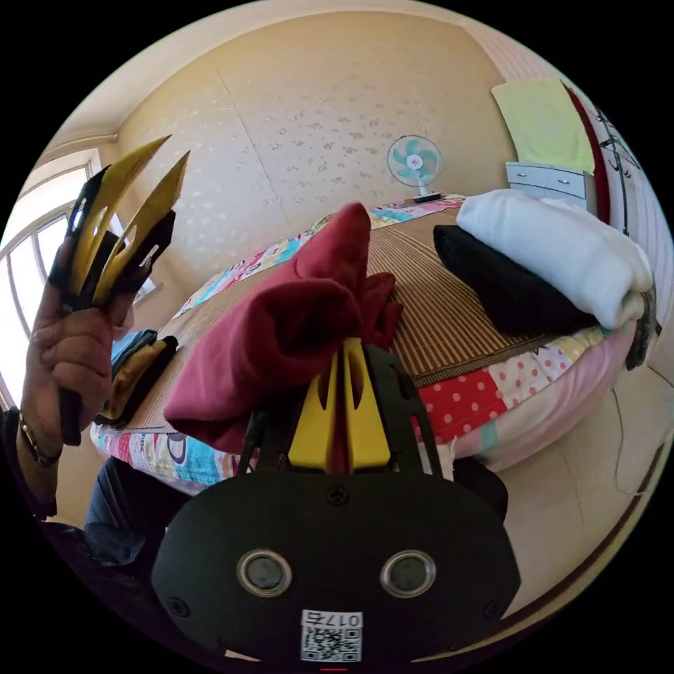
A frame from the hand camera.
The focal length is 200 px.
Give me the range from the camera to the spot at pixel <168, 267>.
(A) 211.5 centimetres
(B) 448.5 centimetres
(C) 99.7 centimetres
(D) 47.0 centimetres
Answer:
(A)
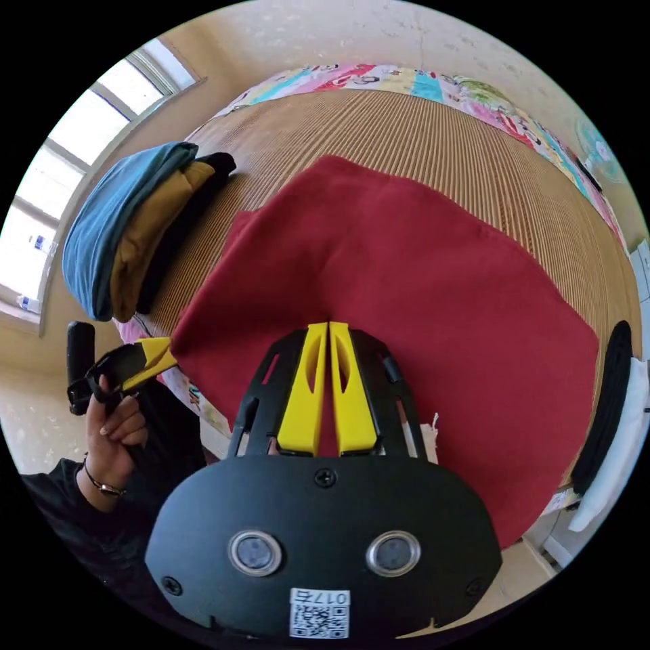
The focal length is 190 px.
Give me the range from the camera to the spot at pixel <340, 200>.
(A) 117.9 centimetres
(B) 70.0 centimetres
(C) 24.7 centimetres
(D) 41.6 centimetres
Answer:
(C)
